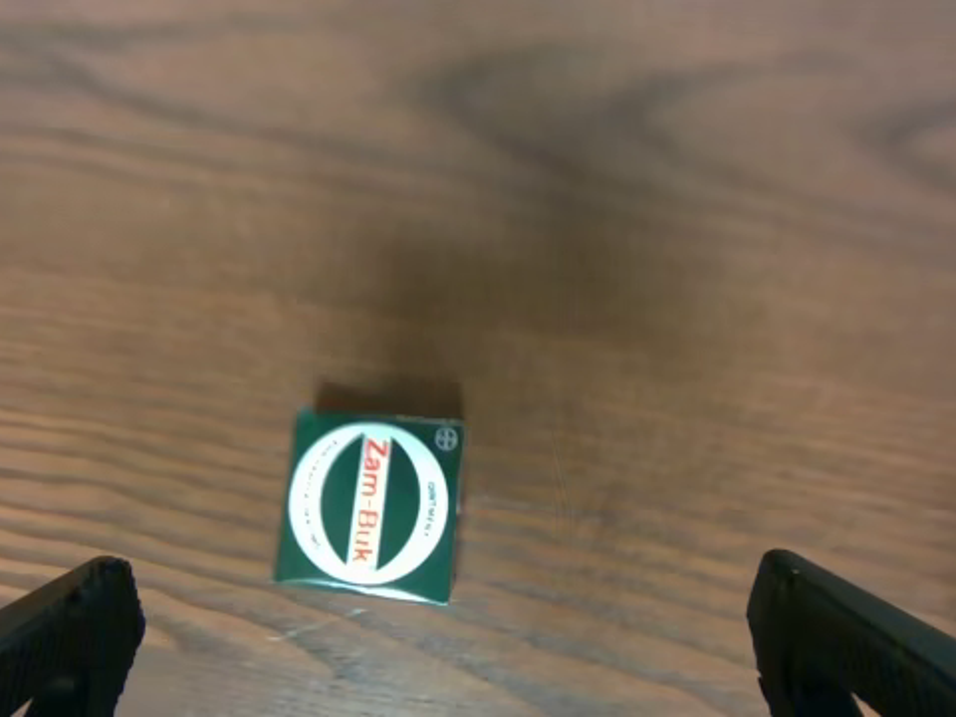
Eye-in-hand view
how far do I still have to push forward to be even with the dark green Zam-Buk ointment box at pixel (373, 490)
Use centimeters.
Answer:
About 11.4 cm
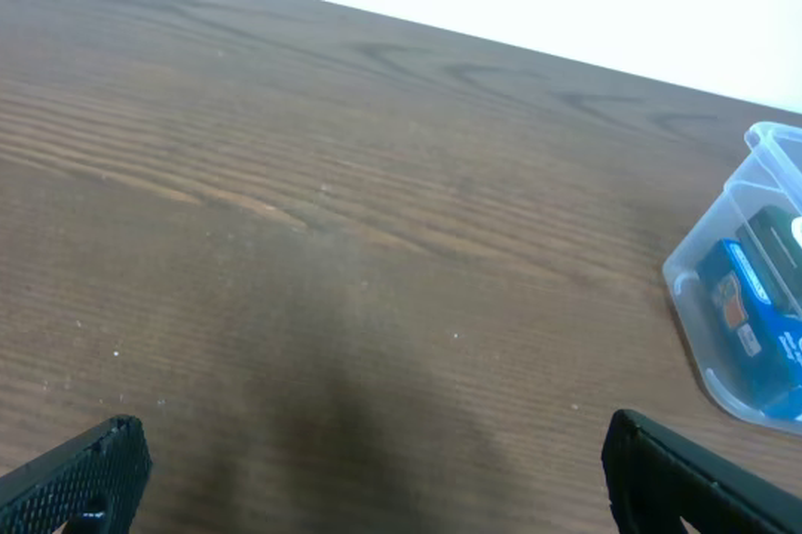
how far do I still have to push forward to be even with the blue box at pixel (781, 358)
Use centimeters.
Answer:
About 10.3 cm
